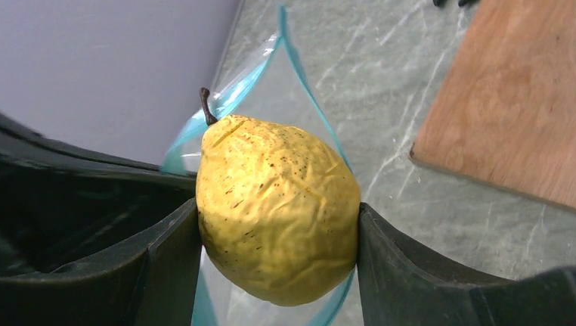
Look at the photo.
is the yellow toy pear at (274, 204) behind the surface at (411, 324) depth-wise Yes.
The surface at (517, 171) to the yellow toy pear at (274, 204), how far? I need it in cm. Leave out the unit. 20.9
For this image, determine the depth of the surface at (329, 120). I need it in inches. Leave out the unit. 15.1
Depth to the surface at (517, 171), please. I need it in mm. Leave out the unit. 235
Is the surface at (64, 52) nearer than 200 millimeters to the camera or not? No.
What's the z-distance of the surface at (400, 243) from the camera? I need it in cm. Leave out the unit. 9.4
